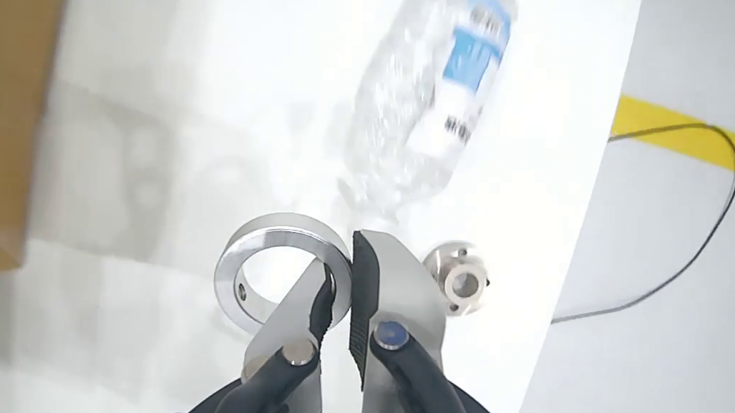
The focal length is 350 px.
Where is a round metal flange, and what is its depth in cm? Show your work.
Position in the image: (456, 267)
Endpoints: (444, 243), (475, 310)
Size in pixels = sqrt((475 - 444)**2 + (310 - 243)**2) = 74 px
Real size ~ 5.7 cm
Depth = focal length * real size / size in pixels = 350 * 5.7 / 74 = 27.0 cm
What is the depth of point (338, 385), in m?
0.282
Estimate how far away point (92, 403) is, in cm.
28.5
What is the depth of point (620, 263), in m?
0.897
